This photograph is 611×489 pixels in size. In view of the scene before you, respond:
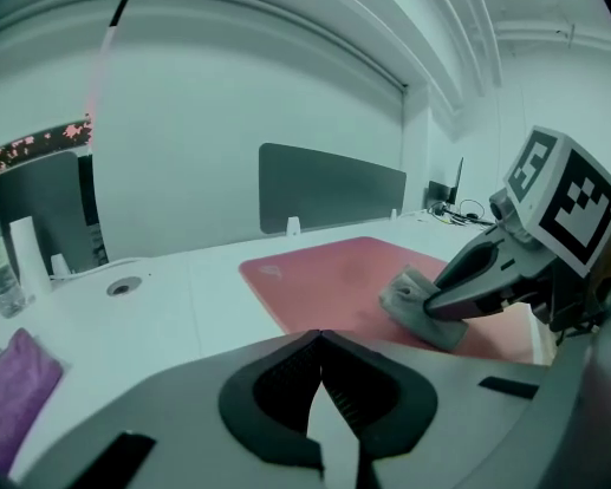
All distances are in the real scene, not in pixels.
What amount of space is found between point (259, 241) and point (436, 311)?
423 millimetres

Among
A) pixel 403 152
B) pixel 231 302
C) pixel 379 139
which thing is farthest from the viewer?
pixel 403 152

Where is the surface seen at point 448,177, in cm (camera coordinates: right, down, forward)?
(152.6, -72.7, 152.2)

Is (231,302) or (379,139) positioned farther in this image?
(379,139)

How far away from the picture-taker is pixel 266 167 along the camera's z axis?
0.422 meters

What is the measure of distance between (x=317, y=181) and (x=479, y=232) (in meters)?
0.872

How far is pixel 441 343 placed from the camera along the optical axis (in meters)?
0.137

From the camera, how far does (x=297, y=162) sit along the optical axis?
465 mm

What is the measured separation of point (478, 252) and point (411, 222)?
2.479 feet

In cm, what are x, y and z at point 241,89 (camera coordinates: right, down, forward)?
(-24.9, -58.4, 53.3)

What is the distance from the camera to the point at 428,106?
3.119 ft

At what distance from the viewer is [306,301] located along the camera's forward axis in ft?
0.763

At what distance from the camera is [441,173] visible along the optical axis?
135.1 centimetres

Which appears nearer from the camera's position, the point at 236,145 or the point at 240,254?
the point at 240,254

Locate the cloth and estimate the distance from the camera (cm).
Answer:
(415, 304), 15.9 cm

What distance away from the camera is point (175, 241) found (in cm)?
57.2

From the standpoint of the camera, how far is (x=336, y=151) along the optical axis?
864 millimetres

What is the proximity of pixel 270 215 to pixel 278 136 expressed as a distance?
1.402 ft
